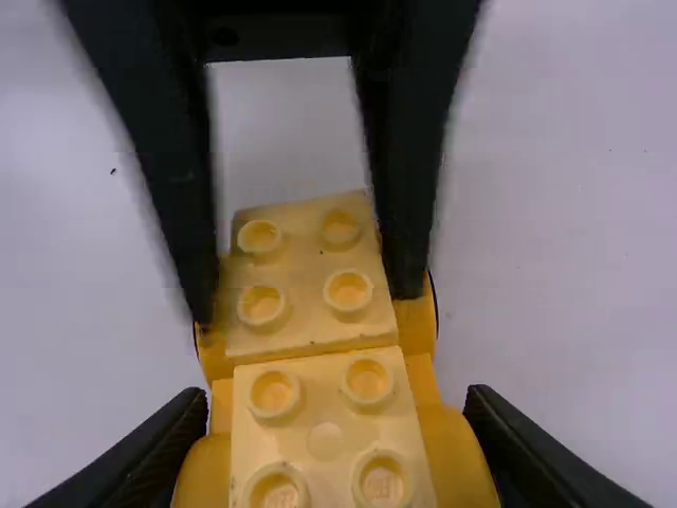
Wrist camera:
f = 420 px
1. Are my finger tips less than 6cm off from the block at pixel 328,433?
Yes
